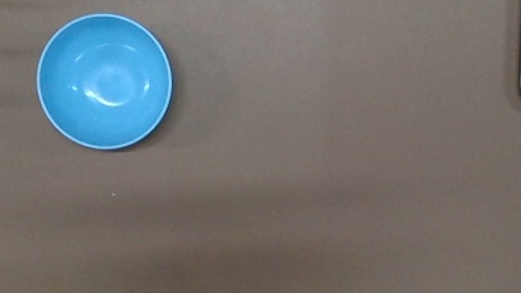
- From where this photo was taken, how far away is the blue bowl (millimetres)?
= 579
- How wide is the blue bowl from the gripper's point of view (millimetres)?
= 135
